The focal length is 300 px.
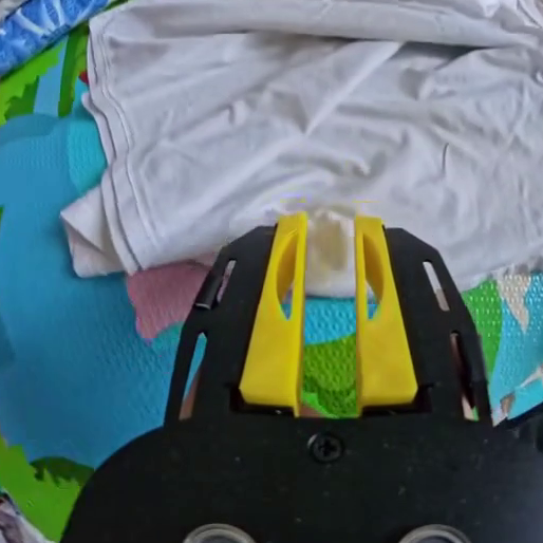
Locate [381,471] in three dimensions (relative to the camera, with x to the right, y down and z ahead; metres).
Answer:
(0.018, 0.038, 0.046)

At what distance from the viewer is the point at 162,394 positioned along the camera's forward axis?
0.24 metres

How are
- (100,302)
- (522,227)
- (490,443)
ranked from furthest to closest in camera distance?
(100,302) > (522,227) > (490,443)

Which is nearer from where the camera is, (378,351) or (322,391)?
(378,351)

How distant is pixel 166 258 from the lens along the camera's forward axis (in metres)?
0.24

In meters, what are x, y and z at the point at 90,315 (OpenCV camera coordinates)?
(-0.169, 0.046, 0.258)

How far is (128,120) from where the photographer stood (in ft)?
0.90

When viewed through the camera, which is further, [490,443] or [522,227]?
[522,227]

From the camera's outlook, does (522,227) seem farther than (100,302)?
No

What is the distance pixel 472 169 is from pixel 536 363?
198 millimetres

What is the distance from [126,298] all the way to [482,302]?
30.6 centimetres

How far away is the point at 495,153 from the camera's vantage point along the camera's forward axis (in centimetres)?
21.6

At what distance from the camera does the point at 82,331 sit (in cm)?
25.6

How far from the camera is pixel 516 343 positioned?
20.2 cm

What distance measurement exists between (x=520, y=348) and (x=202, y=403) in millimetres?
271

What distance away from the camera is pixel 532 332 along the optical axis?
200 millimetres

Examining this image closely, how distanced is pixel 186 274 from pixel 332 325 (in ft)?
0.41

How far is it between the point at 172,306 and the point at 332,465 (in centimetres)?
21.9

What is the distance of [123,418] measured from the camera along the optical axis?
241mm

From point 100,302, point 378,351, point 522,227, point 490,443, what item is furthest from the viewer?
point 100,302

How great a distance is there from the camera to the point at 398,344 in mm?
71

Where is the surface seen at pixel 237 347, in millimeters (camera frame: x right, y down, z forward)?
(-9, 20, 79)

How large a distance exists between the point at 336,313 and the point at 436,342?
16.0cm
